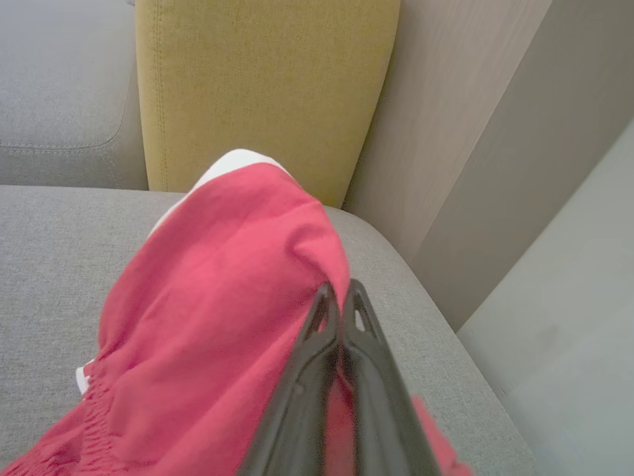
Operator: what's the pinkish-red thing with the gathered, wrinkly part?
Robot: it's a piece of soft fabric, maybe a garment.
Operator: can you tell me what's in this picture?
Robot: a gripper is pinching a piece of fabric over a padded seat, with back cushions and a wall behind it.
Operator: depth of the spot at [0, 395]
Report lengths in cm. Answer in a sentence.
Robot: The camera is 16.8 cm from the spot at [0, 395].
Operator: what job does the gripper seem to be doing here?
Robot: picking up some fabric
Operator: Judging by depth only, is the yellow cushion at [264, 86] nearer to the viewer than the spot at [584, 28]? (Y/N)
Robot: N.
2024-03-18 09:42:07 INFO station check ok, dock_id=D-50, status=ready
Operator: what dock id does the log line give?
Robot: it's D-50
